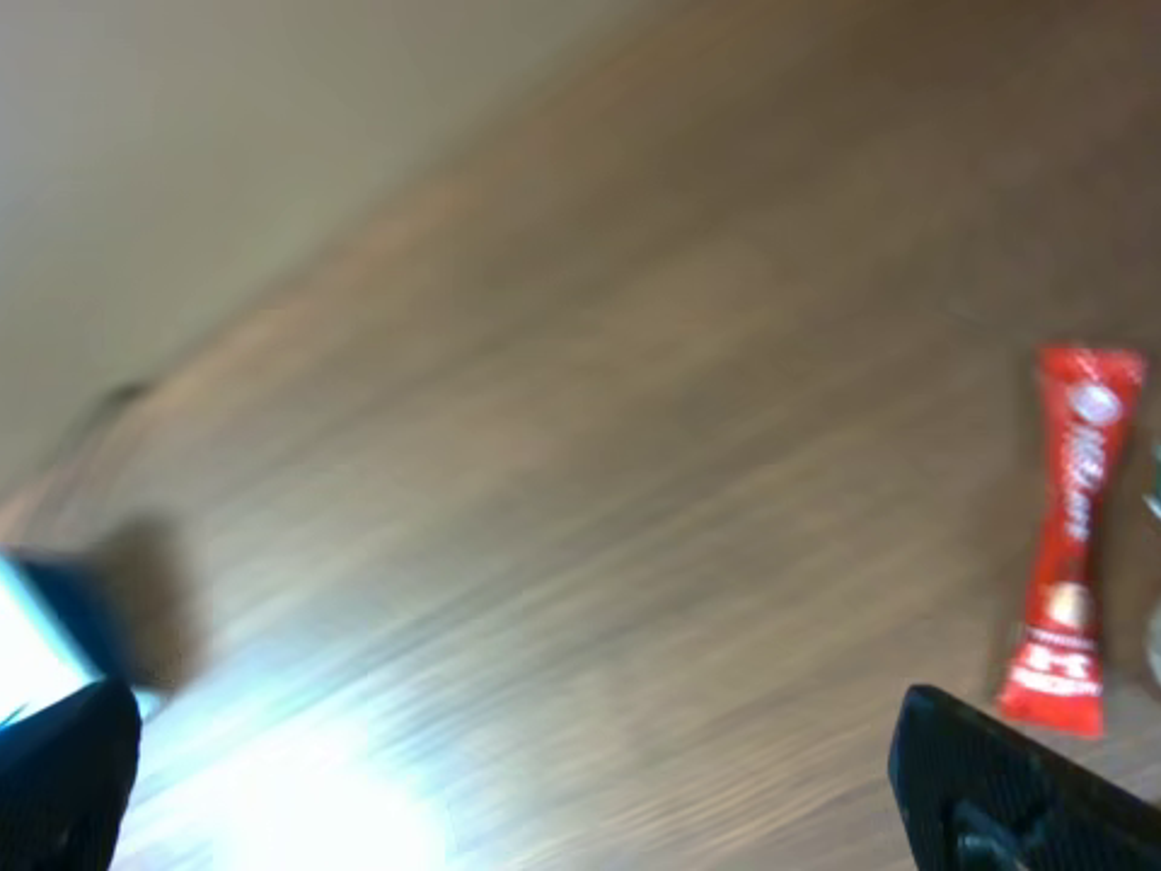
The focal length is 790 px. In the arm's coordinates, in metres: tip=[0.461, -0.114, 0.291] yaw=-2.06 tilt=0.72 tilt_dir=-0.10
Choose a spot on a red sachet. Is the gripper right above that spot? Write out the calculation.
Red sachet: pixel (1089, 378)
Spot straight below the gripper: (715, 641)
Offset right in the image ~ 0.166 m
Offset up in the image ~ 0.114 m
Image right, in the arm's axes = (cos(yaw), sin(yaw)) = (cos(-2.06), sin(-2.06)) = (-0.470, -0.883)
Image up, in the arm's axes = (-sin(yaw), cos(yaw)) = (0.883, -0.470)
Move = offset right * image right + offset up * image up = 0.166 * (-0.470, -0.883) + 0.114 * (0.883, -0.470) = (0.023, -0.200) m
Goal = tip + move = (0.461, -0.114) + (0.023, -0.200) = (0.484, -0.314) m
Length of the move = sqrt(0.023**2 + (-0.200)**2) = 0.201 m
Lined up (within 0.02 m)? 0.201 >= 0.02, so no
